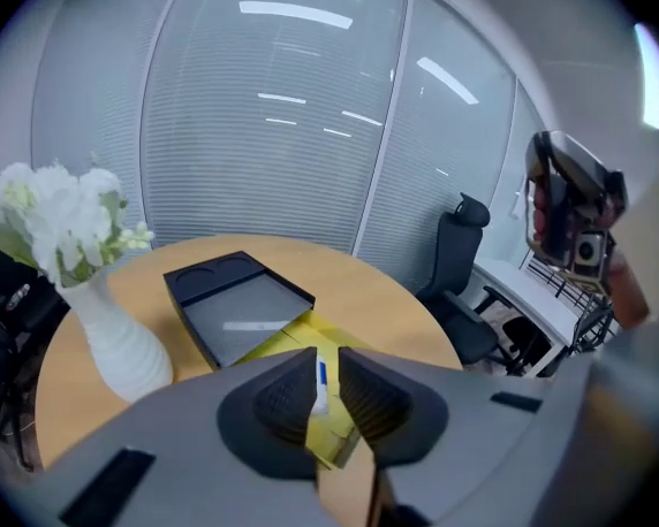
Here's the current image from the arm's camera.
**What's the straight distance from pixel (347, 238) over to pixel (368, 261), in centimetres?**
21.3 cm

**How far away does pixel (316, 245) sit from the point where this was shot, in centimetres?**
79.6 cm

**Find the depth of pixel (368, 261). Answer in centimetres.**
105.5 cm

